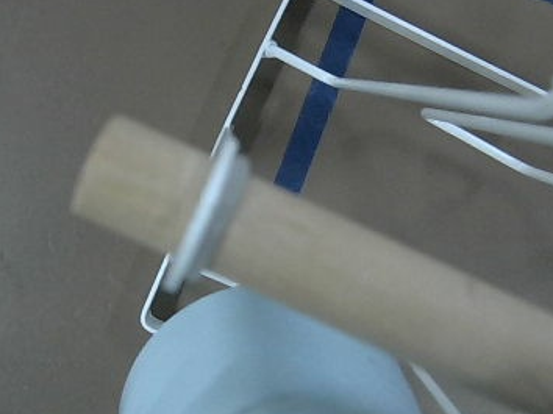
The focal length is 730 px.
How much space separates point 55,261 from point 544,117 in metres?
0.18

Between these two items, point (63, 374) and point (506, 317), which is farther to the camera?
point (63, 374)

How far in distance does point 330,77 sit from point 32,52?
10.4 cm

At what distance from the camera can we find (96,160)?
8.3 centimetres

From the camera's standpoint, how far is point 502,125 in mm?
260

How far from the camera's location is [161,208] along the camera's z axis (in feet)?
0.27

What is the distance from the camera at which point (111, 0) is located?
0.25m

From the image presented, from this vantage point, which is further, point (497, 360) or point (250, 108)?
point (250, 108)

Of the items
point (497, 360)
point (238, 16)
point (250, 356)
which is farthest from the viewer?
point (238, 16)

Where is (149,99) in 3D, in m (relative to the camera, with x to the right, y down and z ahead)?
(-0.045, -0.038, 0.254)

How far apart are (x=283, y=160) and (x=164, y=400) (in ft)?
0.43

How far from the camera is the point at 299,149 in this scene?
10.15 inches

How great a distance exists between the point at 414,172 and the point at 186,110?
0.08 meters

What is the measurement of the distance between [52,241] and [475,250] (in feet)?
0.50

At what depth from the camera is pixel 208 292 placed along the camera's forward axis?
0.26 meters

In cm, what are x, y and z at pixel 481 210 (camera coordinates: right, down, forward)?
(7.3, 0.1, 26.4)

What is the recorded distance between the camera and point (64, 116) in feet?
0.83

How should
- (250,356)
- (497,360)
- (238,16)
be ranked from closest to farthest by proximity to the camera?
(497,360)
(250,356)
(238,16)

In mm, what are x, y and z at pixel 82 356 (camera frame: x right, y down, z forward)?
(-72, 55, 263)

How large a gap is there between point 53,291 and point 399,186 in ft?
0.43

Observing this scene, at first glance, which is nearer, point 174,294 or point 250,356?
point 250,356

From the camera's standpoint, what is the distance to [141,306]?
0.859 feet

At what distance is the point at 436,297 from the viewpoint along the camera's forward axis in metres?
0.09
